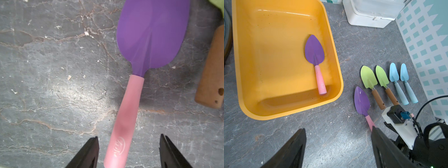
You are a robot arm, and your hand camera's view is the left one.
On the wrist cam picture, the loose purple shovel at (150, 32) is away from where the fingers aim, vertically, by 8.2 centimetres up.
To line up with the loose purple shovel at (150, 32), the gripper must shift right.
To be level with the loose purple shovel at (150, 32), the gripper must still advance 6.9 centimetres.
